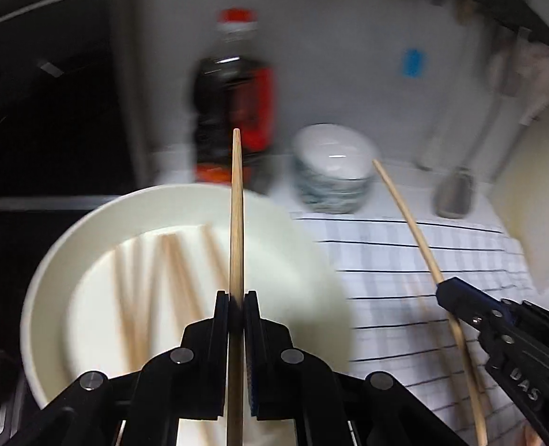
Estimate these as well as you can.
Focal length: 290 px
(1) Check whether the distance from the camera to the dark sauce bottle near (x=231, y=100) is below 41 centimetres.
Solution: Yes.
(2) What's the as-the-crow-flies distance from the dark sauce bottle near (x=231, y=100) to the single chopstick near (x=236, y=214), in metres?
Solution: It comes to 0.180 metres.
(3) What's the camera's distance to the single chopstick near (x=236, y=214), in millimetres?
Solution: Close to 149 millimetres.
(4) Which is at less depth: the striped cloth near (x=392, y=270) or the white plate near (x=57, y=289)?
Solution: The nearer one is the white plate.
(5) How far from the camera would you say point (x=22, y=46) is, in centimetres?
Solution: 18.1 centimetres, roughly.
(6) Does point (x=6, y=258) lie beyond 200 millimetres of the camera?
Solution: Yes.
